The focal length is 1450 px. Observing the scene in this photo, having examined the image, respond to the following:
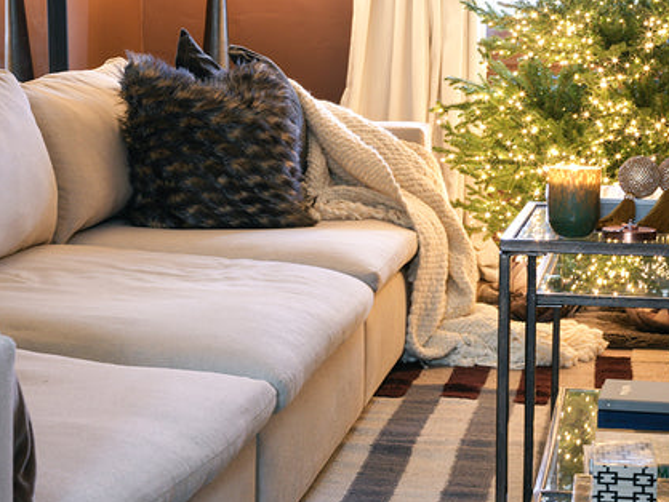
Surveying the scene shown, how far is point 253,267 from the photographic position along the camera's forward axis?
302 cm

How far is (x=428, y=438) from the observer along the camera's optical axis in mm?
3153

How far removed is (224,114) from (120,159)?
0.95ft

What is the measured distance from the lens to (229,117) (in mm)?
3529

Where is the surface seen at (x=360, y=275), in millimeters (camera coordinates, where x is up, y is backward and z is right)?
(-53, -3160, 57)

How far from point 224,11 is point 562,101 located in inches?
46.2

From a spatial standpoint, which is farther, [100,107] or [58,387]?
[100,107]

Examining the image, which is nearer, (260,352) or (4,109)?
(260,352)

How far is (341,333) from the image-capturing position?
275 cm

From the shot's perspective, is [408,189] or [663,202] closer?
[663,202]

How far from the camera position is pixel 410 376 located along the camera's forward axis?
3741 millimetres

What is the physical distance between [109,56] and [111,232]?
197cm

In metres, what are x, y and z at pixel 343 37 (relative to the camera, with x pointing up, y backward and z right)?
(0.82, -5.56, 0.03)

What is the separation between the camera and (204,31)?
213 inches

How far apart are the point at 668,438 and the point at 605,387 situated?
240 mm

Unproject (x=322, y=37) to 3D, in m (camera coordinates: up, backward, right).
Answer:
(0.82, -5.57, -0.05)

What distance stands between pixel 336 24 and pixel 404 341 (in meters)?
2.07

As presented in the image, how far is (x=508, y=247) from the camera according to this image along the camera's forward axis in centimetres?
198

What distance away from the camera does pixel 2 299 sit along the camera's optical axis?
101 inches

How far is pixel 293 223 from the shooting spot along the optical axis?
3568 millimetres

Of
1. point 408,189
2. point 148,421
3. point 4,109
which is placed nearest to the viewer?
point 148,421

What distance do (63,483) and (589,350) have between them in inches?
103

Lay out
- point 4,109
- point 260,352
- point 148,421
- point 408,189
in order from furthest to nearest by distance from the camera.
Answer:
point 408,189 > point 4,109 > point 260,352 > point 148,421
